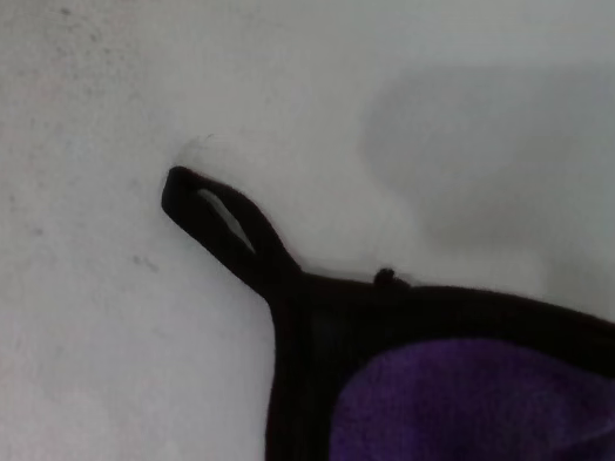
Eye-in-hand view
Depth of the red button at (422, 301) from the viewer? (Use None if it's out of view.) None
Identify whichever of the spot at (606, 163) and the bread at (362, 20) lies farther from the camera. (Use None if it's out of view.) None
